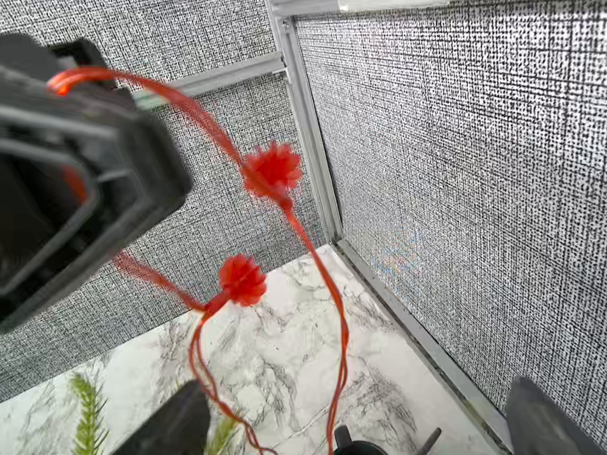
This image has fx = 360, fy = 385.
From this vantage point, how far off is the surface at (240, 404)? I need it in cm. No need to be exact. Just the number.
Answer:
59
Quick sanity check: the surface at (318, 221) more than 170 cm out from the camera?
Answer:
No
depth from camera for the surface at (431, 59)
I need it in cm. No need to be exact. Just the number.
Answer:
32
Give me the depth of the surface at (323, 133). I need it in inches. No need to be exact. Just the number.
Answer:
29
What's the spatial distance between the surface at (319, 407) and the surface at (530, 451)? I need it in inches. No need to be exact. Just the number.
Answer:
20
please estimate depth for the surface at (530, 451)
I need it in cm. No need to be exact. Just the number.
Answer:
8
